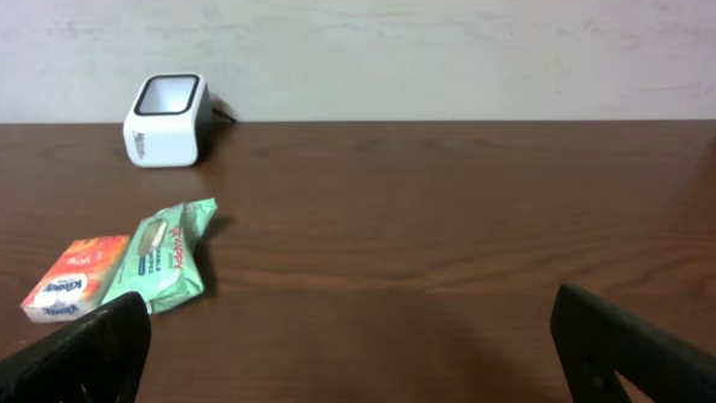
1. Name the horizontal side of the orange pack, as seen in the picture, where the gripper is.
right
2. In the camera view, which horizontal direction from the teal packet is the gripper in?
right
